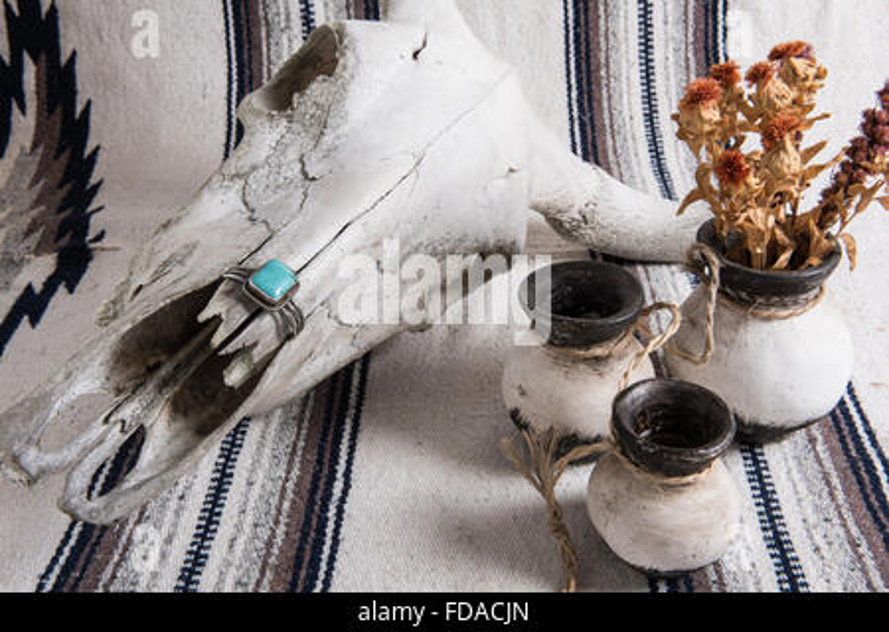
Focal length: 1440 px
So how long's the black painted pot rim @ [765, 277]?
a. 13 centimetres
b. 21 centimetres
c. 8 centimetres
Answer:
c
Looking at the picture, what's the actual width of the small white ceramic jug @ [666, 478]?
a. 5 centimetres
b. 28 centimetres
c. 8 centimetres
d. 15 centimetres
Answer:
c
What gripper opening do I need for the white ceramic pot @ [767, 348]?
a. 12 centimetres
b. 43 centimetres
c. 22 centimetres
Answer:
a
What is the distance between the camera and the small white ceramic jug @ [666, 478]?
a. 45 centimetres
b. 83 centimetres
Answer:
b
